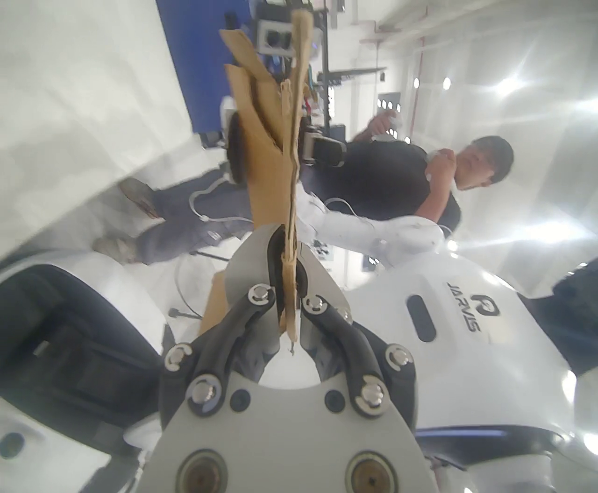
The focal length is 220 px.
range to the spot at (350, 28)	5.425 metres
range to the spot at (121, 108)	0.370 metres
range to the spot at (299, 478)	0.047 metres
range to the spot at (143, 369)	0.678 metres
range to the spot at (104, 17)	0.321 metres
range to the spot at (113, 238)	1.001 metres
